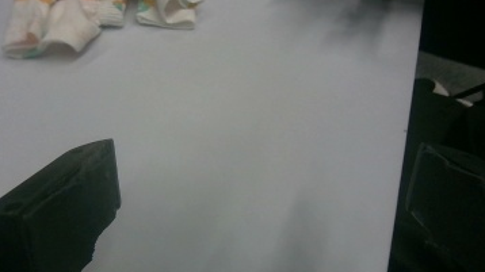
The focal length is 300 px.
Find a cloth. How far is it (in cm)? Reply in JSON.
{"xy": [168, 2], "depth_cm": 25.7}
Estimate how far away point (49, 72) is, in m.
0.215
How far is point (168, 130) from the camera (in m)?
0.191
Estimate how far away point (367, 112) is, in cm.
22.3
